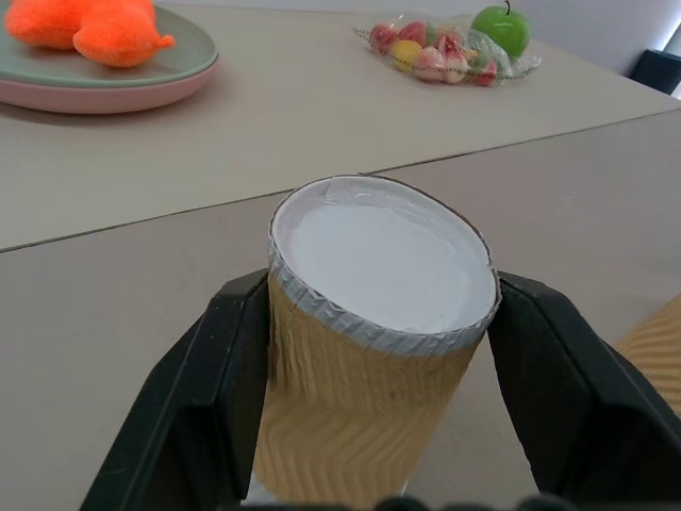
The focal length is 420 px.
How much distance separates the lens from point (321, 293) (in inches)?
3.04

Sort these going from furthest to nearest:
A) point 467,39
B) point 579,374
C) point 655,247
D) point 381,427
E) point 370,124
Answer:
point 467,39, point 370,124, point 655,247, point 381,427, point 579,374

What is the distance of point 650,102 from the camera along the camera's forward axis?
0.610 meters

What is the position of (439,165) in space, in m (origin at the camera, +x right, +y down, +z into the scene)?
(0.074, -0.070, 0.319)

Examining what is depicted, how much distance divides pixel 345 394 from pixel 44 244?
0.574ft

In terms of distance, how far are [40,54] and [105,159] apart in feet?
0.422

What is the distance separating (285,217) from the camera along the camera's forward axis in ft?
0.309

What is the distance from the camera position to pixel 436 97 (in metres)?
0.437

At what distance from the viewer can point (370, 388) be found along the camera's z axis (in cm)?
8.0

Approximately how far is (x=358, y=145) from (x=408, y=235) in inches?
9.14

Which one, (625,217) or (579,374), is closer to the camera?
(579,374)

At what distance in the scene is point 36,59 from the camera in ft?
0.958

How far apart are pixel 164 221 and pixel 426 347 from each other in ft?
0.581

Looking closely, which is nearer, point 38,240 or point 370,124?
point 38,240

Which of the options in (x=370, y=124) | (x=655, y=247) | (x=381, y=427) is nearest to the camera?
(x=381, y=427)

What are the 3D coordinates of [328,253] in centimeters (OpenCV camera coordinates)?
(-0.3, -0.1, 8.9)

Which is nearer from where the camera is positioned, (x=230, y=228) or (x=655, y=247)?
(x=230, y=228)

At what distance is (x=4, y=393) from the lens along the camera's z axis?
13.6 cm

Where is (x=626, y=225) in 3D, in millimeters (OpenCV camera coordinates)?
(207, -24, 304)

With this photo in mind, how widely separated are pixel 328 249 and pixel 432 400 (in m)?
0.038

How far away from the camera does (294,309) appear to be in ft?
0.262

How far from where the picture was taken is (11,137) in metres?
0.242

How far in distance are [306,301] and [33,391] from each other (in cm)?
12.0
